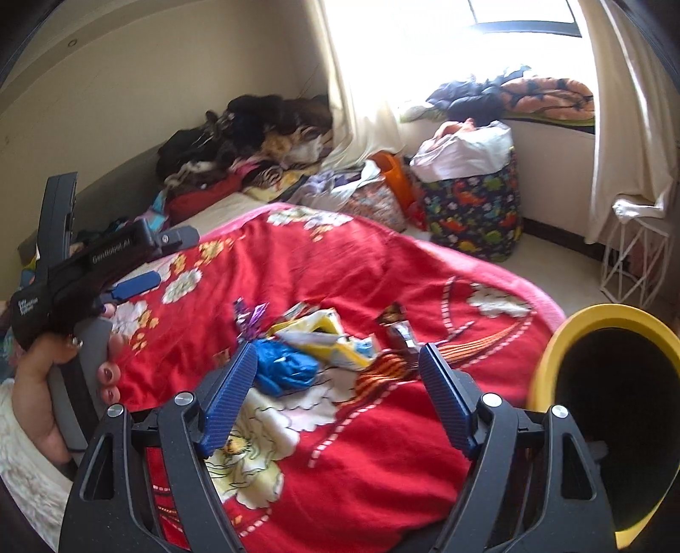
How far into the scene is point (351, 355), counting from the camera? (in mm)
229 mm
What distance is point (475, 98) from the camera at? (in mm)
985 mm
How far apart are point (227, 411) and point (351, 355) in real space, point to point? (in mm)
157 mm
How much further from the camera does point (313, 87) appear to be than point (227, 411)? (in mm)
1748 mm
